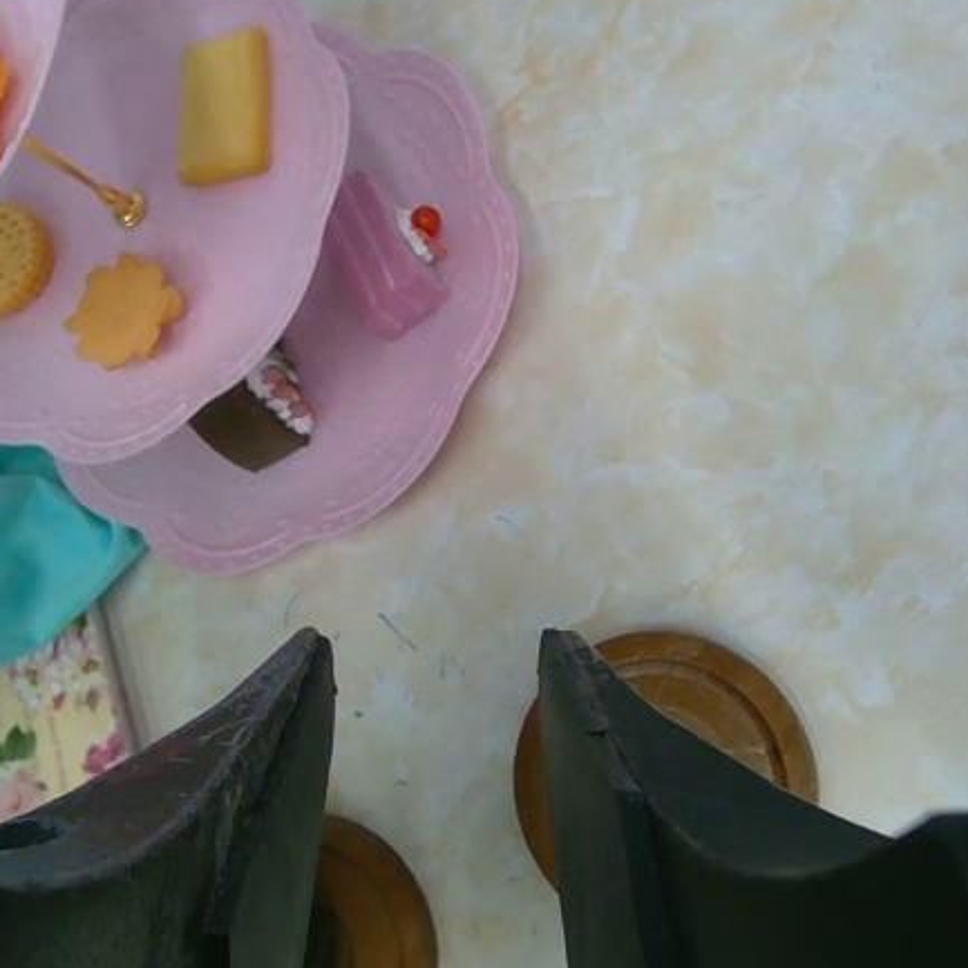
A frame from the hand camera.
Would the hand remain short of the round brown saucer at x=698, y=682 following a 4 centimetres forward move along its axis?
yes
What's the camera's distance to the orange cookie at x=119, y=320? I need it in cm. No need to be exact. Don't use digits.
thirty-five centimetres
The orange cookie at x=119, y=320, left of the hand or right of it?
left
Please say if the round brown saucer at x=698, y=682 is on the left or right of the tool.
right
